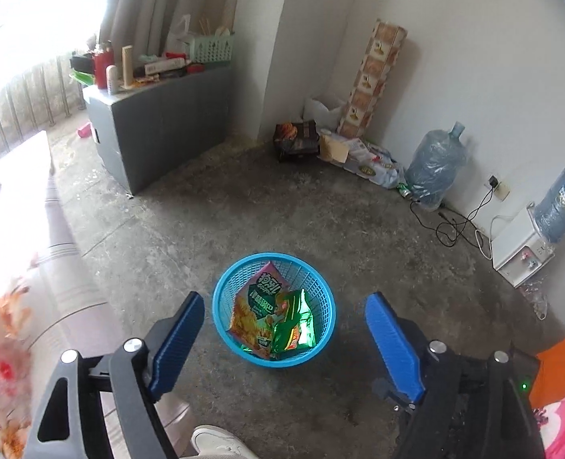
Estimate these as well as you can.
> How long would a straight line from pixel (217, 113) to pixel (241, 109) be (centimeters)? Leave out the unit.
16.1
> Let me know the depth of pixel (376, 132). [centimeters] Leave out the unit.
134.2
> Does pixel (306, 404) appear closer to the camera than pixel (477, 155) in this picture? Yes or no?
yes
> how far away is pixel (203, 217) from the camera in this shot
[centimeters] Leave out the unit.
85.3
